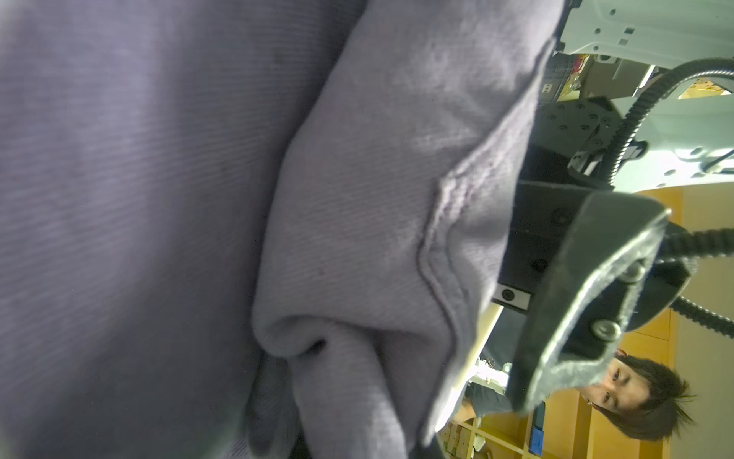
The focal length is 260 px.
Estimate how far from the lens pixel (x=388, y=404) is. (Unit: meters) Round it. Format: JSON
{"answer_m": 0.07}
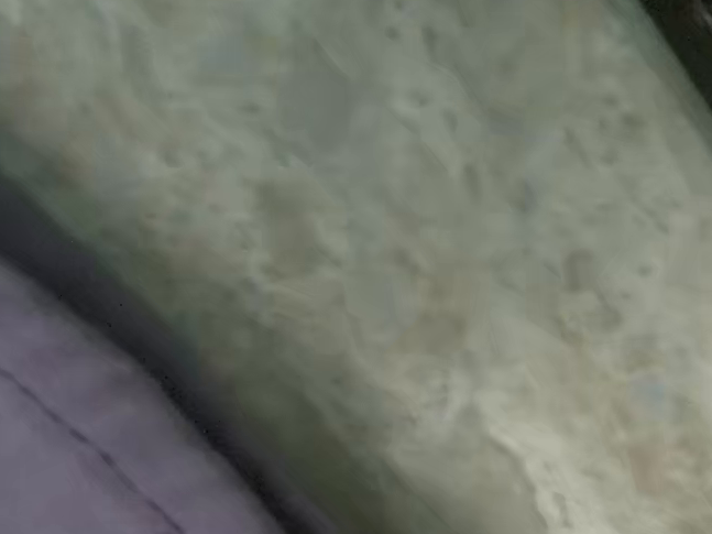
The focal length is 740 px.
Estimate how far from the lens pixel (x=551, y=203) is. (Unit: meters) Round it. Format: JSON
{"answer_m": 0.10}
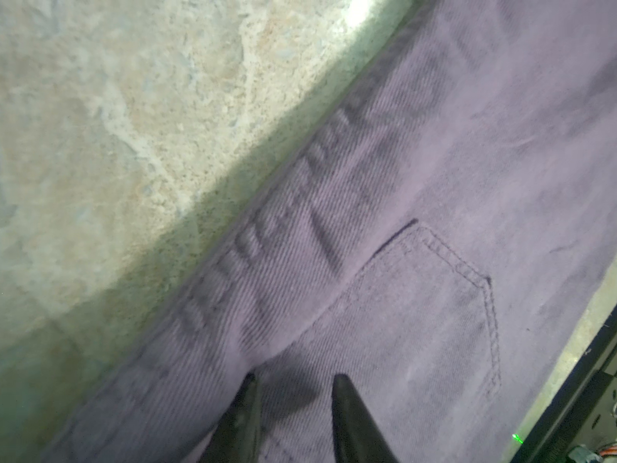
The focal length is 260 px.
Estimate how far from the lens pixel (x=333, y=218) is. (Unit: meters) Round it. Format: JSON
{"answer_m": 0.09}
